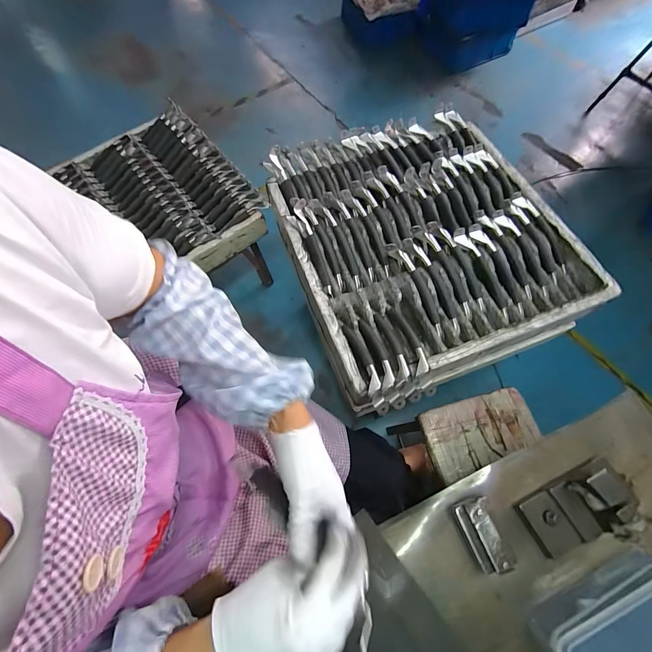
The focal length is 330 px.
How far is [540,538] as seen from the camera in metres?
0.397

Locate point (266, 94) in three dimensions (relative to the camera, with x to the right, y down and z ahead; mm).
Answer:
(-378, -1457, 2109)

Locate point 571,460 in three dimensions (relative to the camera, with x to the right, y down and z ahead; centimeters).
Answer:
(32.2, 17.7, 43.9)

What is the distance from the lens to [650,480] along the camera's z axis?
426 mm

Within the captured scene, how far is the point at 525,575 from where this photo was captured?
0.388 metres

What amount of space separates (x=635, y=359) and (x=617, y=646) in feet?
5.113

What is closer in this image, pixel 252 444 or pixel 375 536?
pixel 375 536

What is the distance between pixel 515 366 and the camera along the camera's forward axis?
4.182 feet

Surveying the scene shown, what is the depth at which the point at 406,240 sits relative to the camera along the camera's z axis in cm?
65.1

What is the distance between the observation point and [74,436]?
0.214 metres

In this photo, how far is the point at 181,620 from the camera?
29.6cm

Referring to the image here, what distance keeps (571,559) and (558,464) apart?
0.105 meters

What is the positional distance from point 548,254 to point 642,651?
2.019ft

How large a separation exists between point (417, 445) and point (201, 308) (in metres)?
0.898

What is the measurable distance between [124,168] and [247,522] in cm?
105.3

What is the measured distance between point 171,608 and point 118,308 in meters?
0.275

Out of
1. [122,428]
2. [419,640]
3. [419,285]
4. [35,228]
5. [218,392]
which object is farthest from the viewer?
[419,285]

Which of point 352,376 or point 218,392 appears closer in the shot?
point 218,392

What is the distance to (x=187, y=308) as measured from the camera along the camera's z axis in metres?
0.362

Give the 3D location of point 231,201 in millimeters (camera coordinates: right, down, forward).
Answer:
(-262, -347, 929)

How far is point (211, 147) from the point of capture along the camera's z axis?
39.29 inches

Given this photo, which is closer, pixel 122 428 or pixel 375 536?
pixel 122 428

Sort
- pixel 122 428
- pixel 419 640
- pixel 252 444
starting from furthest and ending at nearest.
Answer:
pixel 252 444, pixel 419 640, pixel 122 428
